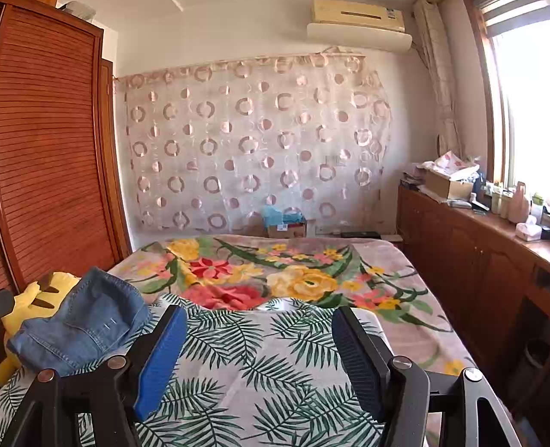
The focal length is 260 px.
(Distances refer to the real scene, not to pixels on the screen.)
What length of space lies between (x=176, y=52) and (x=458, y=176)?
2.381 meters

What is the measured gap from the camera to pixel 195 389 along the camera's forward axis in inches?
12.62

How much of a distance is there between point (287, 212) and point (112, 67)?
2000 millimetres

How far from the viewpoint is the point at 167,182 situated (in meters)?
2.190

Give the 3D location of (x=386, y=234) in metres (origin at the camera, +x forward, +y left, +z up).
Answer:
(2.284, -0.975, -0.076)

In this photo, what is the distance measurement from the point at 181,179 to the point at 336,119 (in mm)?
1353

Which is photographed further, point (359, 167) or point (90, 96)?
point (359, 167)

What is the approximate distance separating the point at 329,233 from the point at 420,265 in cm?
80.1

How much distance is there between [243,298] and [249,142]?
1474 mm

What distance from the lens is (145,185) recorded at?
2189 millimetres

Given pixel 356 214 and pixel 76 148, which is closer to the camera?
pixel 76 148

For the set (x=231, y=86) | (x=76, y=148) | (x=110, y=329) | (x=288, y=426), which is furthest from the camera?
(x=231, y=86)

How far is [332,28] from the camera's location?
169.1 centimetres

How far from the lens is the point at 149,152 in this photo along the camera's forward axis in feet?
6.969

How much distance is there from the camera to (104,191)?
1.225 m

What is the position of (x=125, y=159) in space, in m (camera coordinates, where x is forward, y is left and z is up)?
(2.130, 1.298, 0.593)

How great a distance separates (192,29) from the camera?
1.896m

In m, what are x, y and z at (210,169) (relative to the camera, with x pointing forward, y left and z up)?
(2.174, 0.513, 0.443)

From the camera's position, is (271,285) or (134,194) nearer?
(271,285)

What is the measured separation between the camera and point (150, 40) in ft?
6.256

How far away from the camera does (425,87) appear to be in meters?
1.983

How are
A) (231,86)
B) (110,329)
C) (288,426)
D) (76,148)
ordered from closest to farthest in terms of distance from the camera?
(288,426)
(110,329)
(76,148)
(231,86)

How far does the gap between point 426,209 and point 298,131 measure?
1.138 meters
